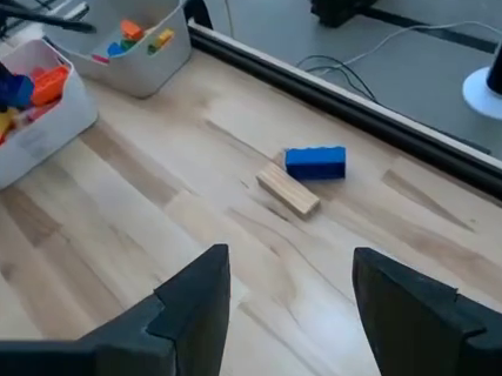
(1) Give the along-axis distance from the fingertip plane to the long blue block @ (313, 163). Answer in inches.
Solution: Roughly 11.6 in.
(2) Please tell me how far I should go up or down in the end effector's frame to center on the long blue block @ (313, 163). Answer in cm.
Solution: 5.4 cm down.
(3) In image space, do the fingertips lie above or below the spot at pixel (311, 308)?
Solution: Above.
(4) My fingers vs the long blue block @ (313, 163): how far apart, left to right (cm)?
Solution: 4.9 cm right.
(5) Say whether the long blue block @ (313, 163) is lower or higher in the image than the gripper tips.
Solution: Higher.
